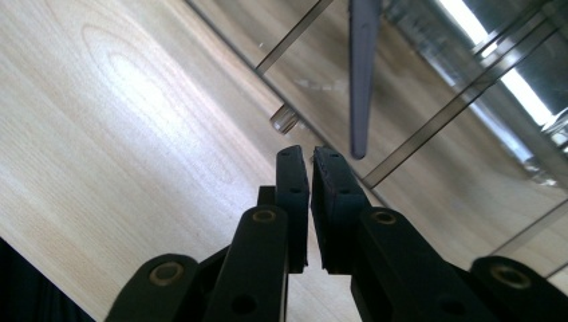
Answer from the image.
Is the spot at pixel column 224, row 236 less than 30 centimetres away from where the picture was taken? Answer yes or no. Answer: yes
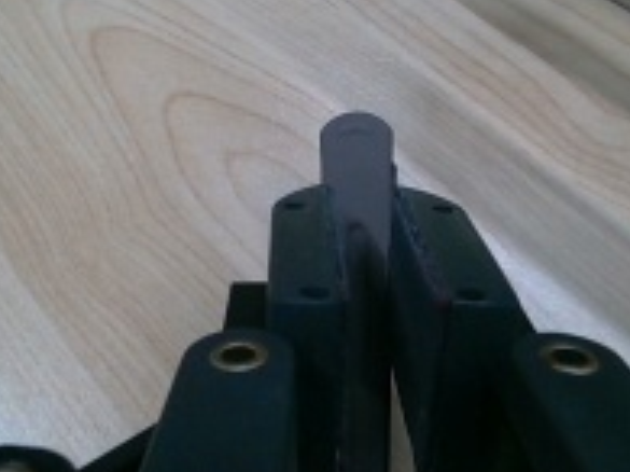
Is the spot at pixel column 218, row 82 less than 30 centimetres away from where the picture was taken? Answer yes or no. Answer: yes
